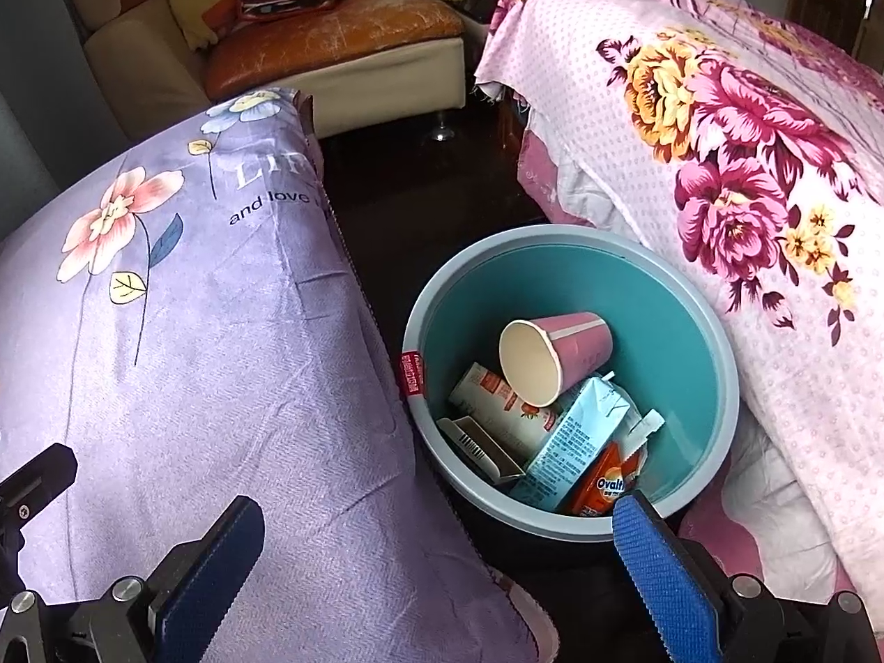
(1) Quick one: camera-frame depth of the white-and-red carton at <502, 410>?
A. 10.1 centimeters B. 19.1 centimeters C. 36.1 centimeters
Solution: C
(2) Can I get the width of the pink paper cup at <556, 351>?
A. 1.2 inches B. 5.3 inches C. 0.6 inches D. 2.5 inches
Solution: D
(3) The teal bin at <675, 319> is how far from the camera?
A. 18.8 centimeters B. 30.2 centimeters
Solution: B
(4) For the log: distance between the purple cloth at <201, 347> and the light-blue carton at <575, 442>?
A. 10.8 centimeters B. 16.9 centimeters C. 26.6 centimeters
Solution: C
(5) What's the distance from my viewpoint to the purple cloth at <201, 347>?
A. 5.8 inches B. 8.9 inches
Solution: B
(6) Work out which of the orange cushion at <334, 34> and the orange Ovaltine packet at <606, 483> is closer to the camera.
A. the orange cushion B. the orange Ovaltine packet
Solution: B
